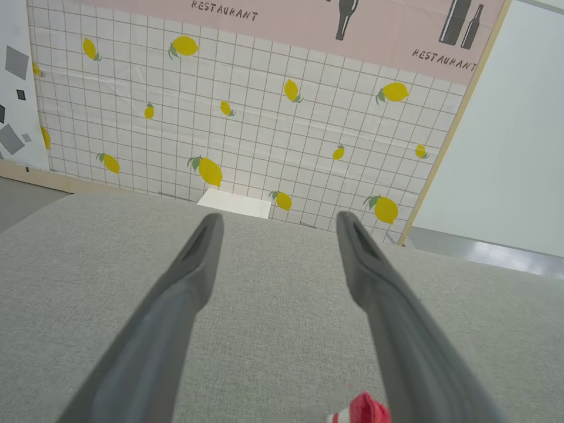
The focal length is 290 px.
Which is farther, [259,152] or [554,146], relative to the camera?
[554,146]

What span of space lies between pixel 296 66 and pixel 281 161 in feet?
0.916

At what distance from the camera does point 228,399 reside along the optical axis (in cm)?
20.4

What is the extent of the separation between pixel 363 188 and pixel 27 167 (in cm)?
120.7

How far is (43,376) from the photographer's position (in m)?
0.190

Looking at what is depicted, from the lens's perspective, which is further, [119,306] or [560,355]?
[560,355]

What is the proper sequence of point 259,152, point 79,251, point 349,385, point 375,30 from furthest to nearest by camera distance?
point 259,152 > point 375,30 > point 79,251 > point 349,385

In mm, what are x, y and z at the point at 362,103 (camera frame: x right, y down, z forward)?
(229, -312, 818)

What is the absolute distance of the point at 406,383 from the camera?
2.27 inches

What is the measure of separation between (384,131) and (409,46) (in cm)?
23.0

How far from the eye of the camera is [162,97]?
831 millimetres

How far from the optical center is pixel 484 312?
13.59 inches

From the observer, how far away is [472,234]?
120.9 centimetres

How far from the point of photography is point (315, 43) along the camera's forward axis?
0.750 m

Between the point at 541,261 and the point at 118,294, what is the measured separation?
5.328 ft

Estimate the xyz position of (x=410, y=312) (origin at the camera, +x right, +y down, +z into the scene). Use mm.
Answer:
(30, 23, 68)

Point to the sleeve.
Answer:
[363, 409]

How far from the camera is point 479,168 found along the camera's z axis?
1073 millimetres
